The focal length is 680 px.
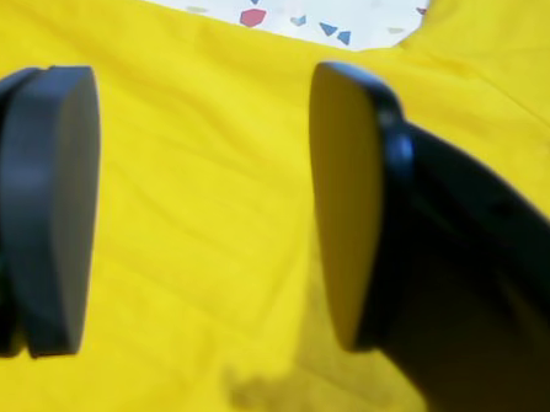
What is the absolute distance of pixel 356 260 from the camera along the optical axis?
9.6cm

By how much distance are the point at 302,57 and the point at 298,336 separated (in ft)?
0.439

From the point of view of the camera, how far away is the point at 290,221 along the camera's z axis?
310 millimetres

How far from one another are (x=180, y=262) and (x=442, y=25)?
17.1cm

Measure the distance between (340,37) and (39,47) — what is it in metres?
0.159

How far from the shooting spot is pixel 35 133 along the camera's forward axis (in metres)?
0.083

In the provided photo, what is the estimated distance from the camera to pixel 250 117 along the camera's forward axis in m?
0.325

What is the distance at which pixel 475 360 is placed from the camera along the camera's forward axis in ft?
0.259

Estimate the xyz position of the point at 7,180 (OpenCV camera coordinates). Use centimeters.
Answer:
(-3.3, -0.3, 8.1)

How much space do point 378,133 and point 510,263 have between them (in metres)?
0.024

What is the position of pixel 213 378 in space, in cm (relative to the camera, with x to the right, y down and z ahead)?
(-2.7, 7.1, 29.1)

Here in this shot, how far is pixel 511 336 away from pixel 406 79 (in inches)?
10.50

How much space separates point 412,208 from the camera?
0.085 m

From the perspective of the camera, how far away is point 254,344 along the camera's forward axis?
0.295 metres

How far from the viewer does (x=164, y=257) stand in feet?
1.010

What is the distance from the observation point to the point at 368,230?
0.298 feet

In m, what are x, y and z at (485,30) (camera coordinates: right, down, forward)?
(0.101, -0.086, 0.333)

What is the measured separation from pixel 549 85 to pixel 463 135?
47 mm
